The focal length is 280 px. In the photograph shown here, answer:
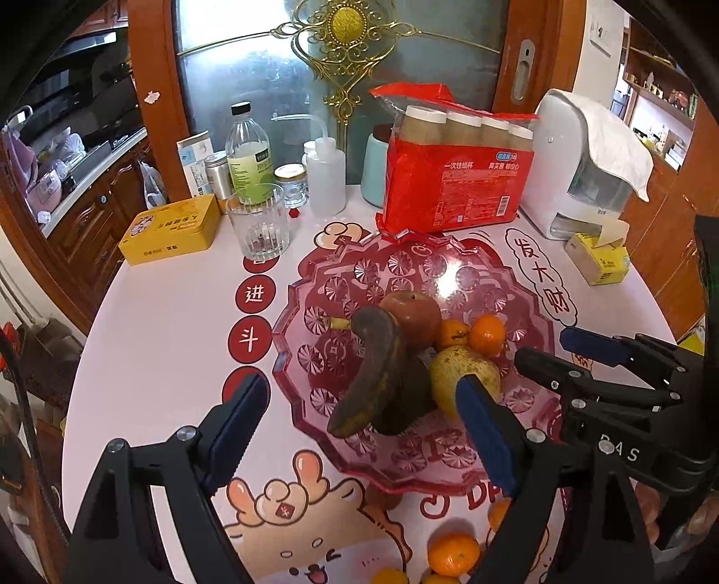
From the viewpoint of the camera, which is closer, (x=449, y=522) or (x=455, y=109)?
(x=449, y=522)

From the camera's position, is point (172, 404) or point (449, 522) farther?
point (172, 404)

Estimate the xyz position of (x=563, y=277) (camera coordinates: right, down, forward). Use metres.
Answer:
(0.364, -0.048, 0.389)

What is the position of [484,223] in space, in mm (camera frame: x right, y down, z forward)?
(225, -145, 442)

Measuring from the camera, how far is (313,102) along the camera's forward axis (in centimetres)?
41.0

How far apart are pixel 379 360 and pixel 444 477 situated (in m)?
0.103

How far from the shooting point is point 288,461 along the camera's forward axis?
8.86 inches

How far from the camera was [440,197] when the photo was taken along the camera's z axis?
1.199 ft

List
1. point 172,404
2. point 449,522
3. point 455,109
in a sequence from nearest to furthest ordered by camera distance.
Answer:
point 449,522 → point 172,404 → point 455,109

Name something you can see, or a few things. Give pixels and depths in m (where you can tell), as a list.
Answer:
- clear drinking glass (259, 223)
- green label (250, 153): 0.358 m
- counter (171, 324): 0.309 m
- yellow tin (171, 229): 0.355 m
- white squeeze bottle (327, 180): 0.399 m

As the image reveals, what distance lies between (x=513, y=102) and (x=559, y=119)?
0.138 m

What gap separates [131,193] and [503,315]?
1.759m

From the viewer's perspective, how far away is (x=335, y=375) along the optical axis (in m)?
0.255

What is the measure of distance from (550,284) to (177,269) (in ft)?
1.982

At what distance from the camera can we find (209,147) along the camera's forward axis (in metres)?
0.401

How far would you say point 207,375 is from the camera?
0.889ft

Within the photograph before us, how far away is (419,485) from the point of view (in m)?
0.159

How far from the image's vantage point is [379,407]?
180 millimetres
